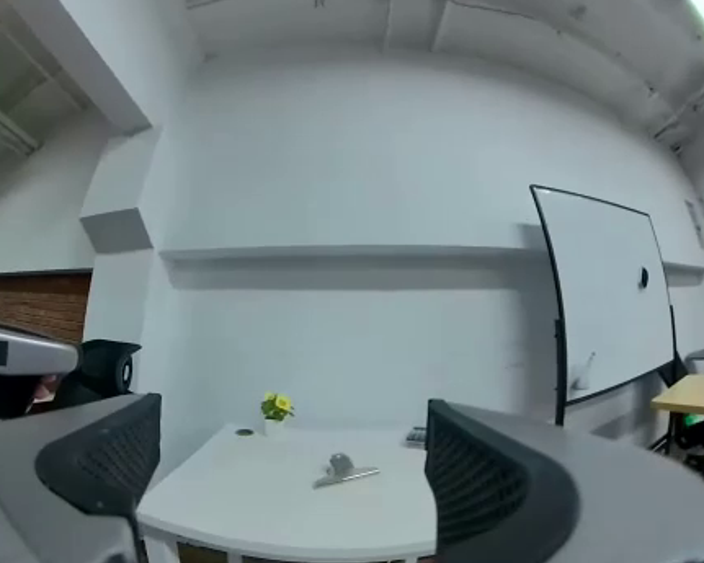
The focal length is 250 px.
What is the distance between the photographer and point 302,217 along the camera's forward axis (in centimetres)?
102.9

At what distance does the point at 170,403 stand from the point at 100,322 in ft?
1.727

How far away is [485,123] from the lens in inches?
52.72

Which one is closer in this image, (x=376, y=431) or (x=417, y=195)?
(x=376, y=431)

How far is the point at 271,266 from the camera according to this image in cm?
112.4

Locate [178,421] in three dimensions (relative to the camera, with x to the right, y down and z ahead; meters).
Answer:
(-0.784, 0.684, 0.880)

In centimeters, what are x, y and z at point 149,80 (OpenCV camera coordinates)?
(-100.2, -110.0, 79.3)

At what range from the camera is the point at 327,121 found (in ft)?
3.913

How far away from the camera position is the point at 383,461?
645mm

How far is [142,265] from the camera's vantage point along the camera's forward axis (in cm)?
85.5

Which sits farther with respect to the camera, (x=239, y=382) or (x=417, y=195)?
(x=417, y=195)

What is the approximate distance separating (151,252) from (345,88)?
1434 millimetres

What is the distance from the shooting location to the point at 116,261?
84.0 cm

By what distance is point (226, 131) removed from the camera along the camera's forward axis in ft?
3.663

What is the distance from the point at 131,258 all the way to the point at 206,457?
94.9 centimetres

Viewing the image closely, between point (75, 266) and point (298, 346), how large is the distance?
137.1 centimetres

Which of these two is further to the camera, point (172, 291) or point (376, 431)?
point (172, 291)

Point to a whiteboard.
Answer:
[601, 294]
